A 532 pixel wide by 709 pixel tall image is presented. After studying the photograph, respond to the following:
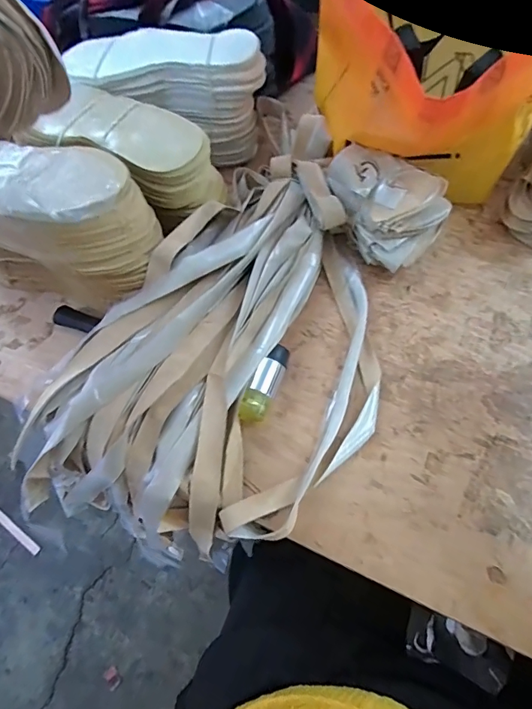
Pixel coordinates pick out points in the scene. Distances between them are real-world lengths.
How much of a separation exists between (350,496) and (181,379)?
189 mm

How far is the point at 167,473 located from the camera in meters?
0.373

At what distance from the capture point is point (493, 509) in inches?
14.26

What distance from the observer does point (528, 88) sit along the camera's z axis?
37.9 centimetres

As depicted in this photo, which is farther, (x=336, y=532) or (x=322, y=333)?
(x=322, y=333)

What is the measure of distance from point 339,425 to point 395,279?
0.201 metres

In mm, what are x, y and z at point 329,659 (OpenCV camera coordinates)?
(63, 303, 412)

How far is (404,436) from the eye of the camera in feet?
1.309

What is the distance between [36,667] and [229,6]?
129.9 cm

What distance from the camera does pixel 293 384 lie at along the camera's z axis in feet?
1.421

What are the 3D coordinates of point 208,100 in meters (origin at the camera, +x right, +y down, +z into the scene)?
(-0.072, -0.319, 0.520)

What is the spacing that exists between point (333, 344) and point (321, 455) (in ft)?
0.422

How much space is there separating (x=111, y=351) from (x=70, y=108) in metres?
0.286

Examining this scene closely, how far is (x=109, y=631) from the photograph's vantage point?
0.933 metres

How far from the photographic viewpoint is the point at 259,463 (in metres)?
0.394

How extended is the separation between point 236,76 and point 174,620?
1052mm

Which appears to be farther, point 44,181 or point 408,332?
point 408,332

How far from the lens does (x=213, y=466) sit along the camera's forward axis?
37.3 centimetres

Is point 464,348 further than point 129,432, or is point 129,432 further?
point 464,348

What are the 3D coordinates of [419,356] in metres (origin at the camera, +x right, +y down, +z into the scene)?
(0.163, 0.002, 0.442)

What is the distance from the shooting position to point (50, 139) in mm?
457
